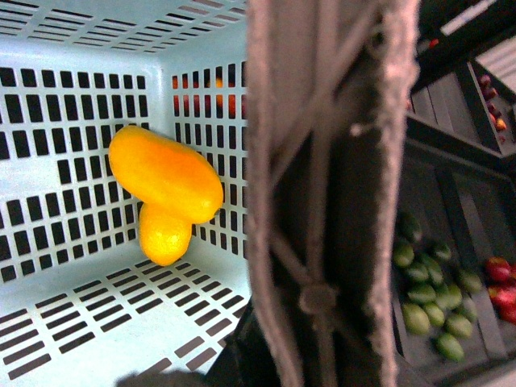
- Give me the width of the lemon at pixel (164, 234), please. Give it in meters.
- ~0.052 meters
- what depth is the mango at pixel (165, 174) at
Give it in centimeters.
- ~27.5 centimeters
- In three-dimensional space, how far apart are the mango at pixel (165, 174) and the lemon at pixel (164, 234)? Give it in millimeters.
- ~64 millimeters
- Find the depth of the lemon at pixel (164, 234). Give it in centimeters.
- ~30.7 centimeters
